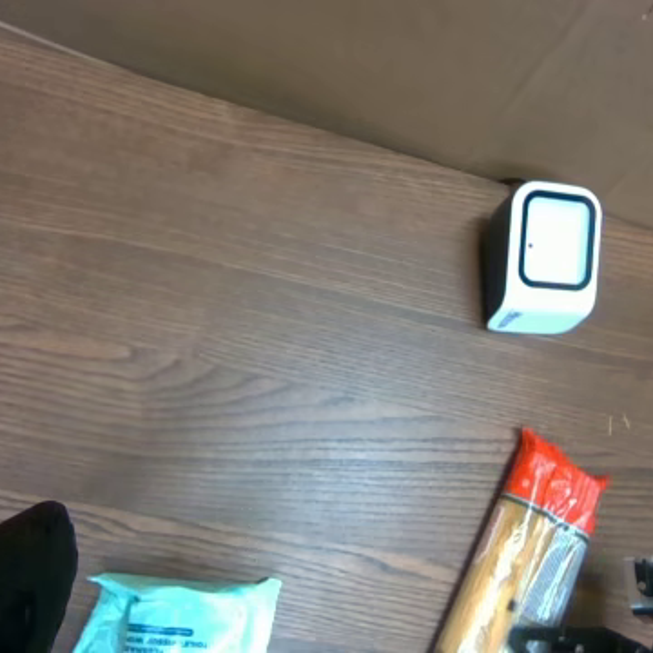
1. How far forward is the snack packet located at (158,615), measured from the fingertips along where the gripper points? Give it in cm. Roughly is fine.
Roughly 20 cm.
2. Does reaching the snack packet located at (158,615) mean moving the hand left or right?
Left.
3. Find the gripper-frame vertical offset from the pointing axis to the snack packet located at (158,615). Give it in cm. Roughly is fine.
Down 28 cm.
